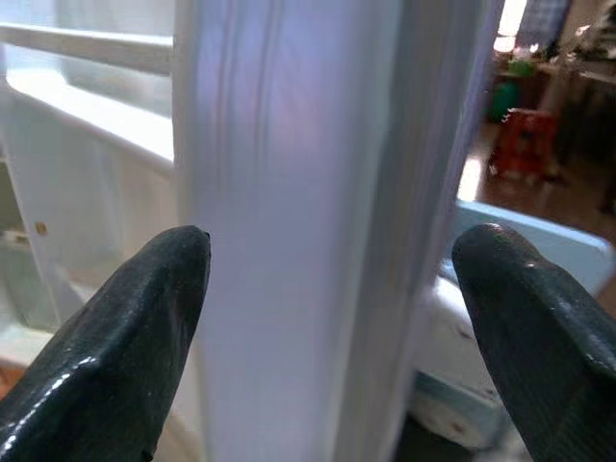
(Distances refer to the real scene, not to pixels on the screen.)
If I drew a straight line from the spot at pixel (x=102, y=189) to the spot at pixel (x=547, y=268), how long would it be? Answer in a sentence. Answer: The spot at pixel (x=547, y=268) lies at a distance from the spot at pixel (x=102, y=189) of about 47.9 centimeters.
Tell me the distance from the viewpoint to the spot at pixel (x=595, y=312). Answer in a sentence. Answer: The spot at pixel (x=595, y=312) has a depth from the camera of 6.4 centimeters.
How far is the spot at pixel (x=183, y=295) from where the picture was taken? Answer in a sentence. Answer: The spot at pixel (x=183, y=295) lies at roughly 7.9 centimeters from the camera.
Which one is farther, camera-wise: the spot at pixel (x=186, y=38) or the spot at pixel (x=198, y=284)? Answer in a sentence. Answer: When the spot at pixel (x=186, y=38) and the spot at pixel (x=198, y=284) are compared by camera distance, the farther is the spot at pixel (x=186, y=38).
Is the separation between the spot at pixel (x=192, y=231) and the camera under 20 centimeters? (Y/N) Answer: Y.
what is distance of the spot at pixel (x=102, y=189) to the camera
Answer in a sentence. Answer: The spot at pixel (x=102, y=189) has a depth from the camera of 45.5 centimeters.
